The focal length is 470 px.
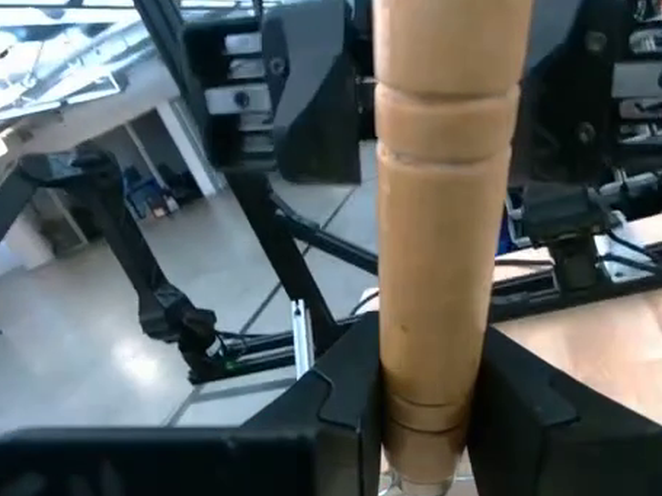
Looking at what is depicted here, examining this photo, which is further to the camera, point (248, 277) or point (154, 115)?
point (154, 115)

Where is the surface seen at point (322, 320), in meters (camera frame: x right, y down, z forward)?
(-0.011, 0.107, 0.690)

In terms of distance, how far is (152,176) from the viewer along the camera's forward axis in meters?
5.397

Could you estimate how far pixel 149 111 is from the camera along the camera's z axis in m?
5.260

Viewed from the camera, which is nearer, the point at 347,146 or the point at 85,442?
the point at 85,442

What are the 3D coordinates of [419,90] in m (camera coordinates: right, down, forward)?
(0.010, -0.018, 0.052)

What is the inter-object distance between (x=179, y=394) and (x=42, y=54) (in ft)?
13.460

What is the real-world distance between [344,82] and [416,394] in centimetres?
9.2

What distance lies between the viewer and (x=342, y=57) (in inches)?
5.25

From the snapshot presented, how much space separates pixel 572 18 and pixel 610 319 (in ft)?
1.612

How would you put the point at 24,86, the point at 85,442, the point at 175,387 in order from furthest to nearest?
the point at 24,86 → the point at 175,387 → the point at 85,442

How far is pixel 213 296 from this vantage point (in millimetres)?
3950

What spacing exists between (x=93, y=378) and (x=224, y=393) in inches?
61.25

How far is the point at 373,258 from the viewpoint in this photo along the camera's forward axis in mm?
625

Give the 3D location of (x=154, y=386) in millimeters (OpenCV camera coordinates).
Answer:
(-1100, 870, 3027)

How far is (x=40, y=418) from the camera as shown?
10.969 feet

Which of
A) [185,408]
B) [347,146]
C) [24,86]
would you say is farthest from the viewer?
[24,86]

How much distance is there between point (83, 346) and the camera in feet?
14.223

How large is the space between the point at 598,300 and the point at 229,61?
539 mm

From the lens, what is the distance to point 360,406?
0.207 feet

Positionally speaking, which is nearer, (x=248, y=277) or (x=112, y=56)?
(x=248, y=277)

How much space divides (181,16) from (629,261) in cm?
62.2

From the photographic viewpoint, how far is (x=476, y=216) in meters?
0.059
